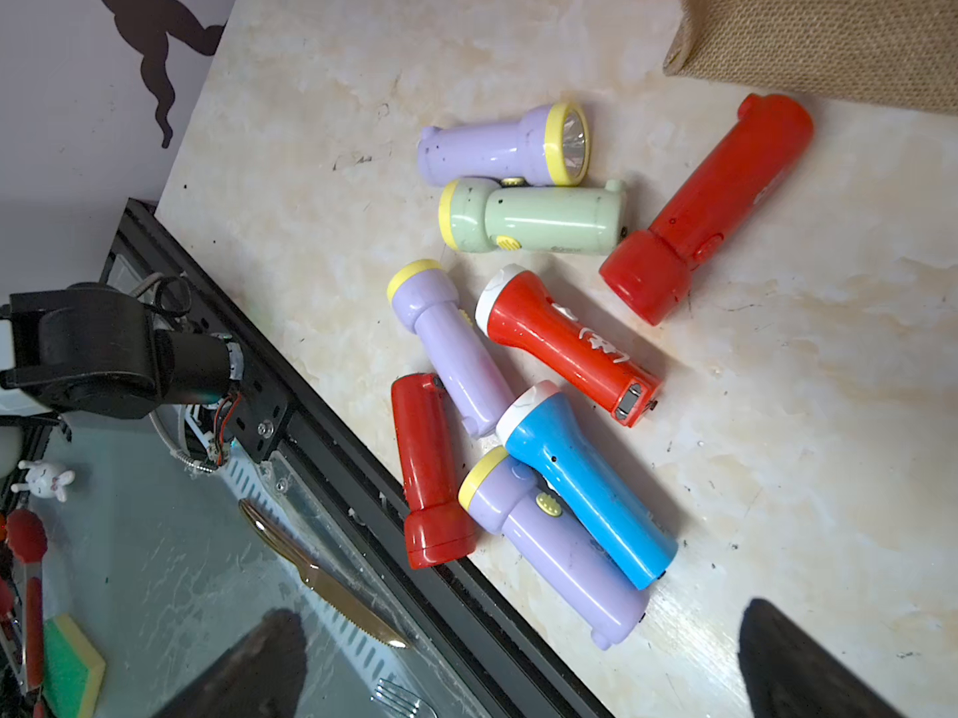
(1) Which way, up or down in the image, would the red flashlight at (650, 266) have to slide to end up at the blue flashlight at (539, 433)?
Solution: down
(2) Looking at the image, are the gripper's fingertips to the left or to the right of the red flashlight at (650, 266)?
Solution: left
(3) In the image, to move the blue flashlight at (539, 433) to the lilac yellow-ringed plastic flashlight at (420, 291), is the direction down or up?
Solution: up
